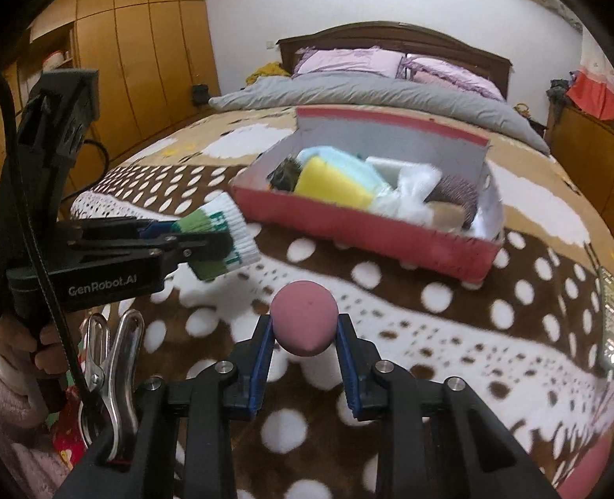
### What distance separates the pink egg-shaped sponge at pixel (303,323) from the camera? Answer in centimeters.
The pink egg-shaped sponge at pixel (303,323) sits about 10.8 centimetres away.

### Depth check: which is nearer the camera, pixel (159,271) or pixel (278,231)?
Pixel (159,271) sits closer.

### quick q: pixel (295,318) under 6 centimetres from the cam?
no

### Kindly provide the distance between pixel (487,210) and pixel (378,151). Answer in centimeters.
16.7 centimetres or so.

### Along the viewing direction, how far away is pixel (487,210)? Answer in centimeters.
About 21.9 centimetres.

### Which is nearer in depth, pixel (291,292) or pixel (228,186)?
Pixel (291,292), by the look of it.

